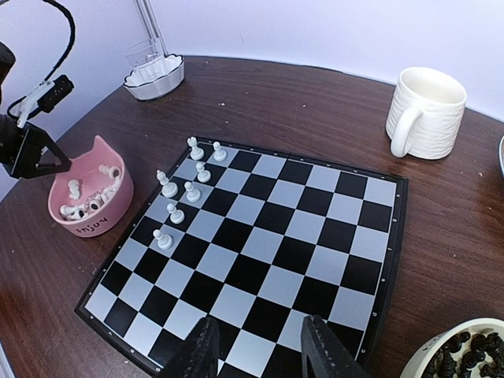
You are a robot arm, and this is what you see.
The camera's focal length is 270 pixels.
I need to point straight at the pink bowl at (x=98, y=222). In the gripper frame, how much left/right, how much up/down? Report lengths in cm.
The sideways and vertical offset from the gripper's axis to the pink bowl at (x=98, y=222) is 19.4 cm to the left and 6.7 cm down.

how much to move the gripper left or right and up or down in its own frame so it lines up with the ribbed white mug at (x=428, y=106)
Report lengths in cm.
The in-plane displacement from the gripper axis to the ribbed white mug at (x=428, y=106) amounts to 19.0 cm to the right and 7.0 cm up.

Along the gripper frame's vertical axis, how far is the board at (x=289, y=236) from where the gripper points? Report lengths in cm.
The up/down offset of the board at (x=289, y=236) from the tool axis, in the gripper frame, is 5.5 cm down.

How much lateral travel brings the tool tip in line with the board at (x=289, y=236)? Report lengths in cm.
Laterally, the board at (x=289, y=236) lies away from the gripper tips by 2.9 cm to the right.

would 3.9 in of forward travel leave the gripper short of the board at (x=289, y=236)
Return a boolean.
true

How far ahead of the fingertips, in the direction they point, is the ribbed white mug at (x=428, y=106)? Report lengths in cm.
The approach-axis offset between the TCP and the ribbed white mug at (x=428, y=106) is 20.0 cm.

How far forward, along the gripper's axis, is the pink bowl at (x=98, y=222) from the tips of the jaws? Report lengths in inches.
The approach depth from the fingertips to the pink bowl at (x=98, y=222) is about 7.1 in.

